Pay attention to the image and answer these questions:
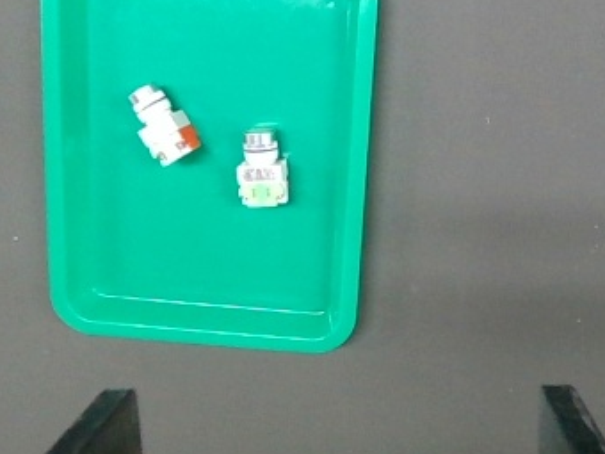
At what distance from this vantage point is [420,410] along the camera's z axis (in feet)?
2.10

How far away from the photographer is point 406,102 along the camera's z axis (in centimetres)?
56.2

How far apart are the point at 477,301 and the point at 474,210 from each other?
8.3cm

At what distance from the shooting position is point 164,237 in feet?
2.06

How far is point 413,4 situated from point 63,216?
0.34 m

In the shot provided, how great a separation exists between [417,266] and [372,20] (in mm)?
215

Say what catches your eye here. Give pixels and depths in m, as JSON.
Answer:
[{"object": "green tray", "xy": [330, 148], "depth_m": 0.582}]

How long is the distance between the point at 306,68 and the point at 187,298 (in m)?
0.23

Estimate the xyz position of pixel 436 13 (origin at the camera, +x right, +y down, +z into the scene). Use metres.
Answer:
(0.108, -0.172, 0.538)

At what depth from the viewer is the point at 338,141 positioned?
0.58 m

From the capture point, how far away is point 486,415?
0.63 meters

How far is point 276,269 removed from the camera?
0.62 meters

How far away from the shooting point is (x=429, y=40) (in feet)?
1.79

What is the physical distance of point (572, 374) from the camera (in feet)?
2.00

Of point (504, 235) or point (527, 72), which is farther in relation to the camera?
point (504, 235)

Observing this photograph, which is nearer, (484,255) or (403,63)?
(403,63)

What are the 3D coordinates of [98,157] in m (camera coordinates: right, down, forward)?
(-0.173, -0.061, 0.614)
